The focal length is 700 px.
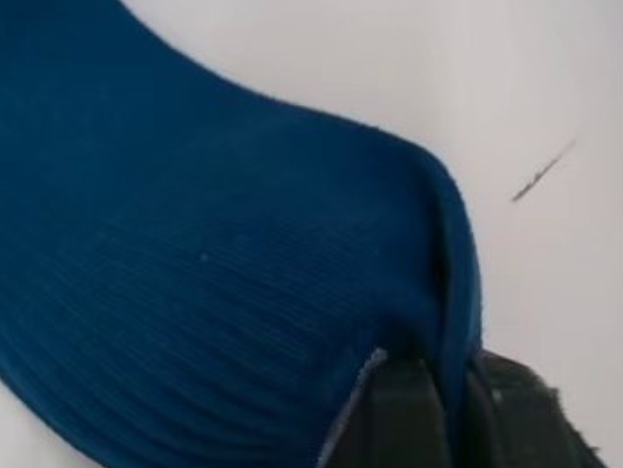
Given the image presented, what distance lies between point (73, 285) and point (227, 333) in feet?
0.110

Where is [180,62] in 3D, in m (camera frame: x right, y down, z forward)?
(-0.028, -0.037, 0.158)

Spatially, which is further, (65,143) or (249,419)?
(65,143)

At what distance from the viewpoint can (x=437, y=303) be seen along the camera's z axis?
10.1cm

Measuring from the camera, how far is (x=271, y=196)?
0.128 m

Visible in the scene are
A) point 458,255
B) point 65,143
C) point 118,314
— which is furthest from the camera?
point 65,143

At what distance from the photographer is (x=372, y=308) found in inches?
4.12

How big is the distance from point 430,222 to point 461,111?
47mm

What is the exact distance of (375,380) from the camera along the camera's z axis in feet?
0.252

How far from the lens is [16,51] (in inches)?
6.41

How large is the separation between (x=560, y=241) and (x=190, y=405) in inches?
3.05

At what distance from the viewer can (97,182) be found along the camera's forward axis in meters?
0.142

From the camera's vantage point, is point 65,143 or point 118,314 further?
point 65,143

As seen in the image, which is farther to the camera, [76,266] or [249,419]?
[76,266]

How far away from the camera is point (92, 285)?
129 mm

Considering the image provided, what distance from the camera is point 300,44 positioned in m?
0.168

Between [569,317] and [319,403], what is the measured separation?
54mm

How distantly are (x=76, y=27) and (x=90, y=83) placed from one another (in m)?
0.017

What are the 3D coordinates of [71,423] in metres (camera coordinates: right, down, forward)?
(-0.040, 0.032, 0.119)

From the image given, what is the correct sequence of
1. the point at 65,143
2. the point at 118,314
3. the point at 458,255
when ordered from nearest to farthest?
the point at 458,255 → the point at 118,314 → the point at 65,143

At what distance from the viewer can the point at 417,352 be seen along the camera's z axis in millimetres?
93

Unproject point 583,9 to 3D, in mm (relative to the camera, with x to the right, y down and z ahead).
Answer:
(66, -55, 169)
